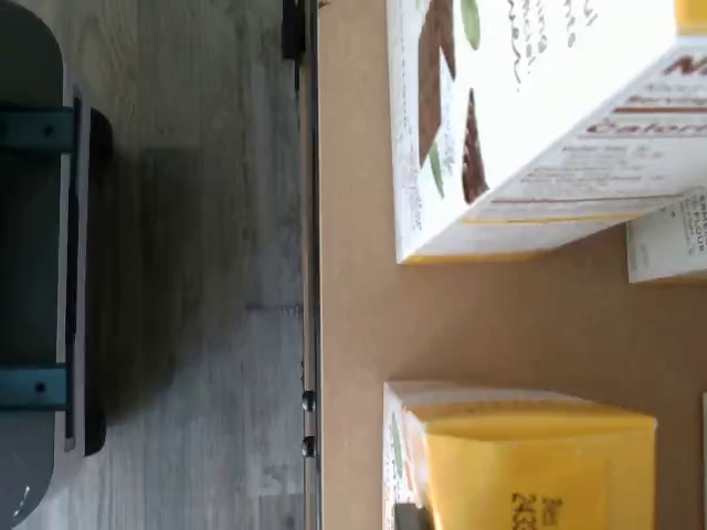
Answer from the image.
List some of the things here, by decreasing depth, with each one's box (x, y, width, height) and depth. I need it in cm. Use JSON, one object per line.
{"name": "gray plastic cart", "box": [0, 0, 110, 528], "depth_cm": 61.2}
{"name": "yellow and white box", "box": [626, 190, 81, 93], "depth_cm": 23.7}
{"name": "yellow and white box", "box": [387, 0, 320, 263], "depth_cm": 11.2}

